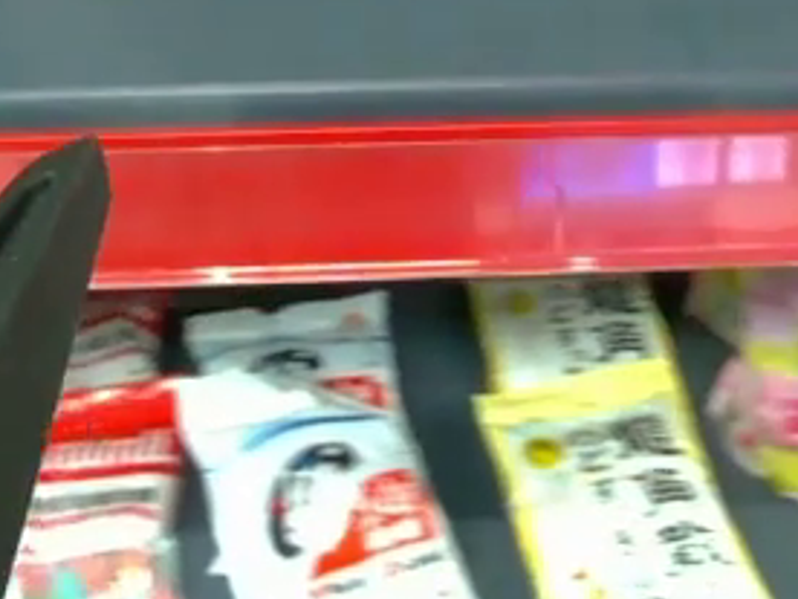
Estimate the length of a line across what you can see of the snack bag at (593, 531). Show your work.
Physical size ≈ 12.1 cm
Edges: (524, 553), (715, 495)
Apparent size = √((715 - 524)² + (553 - 495)²) = 200 px
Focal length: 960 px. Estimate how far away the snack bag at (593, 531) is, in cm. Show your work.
Distance = focal length × physical size / apparent size = 960 × 12.1 / 200 = 58.1 cm
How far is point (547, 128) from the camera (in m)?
0.223
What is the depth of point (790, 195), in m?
0.233
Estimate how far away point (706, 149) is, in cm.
22.7
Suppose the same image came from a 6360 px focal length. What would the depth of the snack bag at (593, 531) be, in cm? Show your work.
Distance = focal length × physical size / apparent size = 6360 × 12.1 / 200 = 384.8 cm
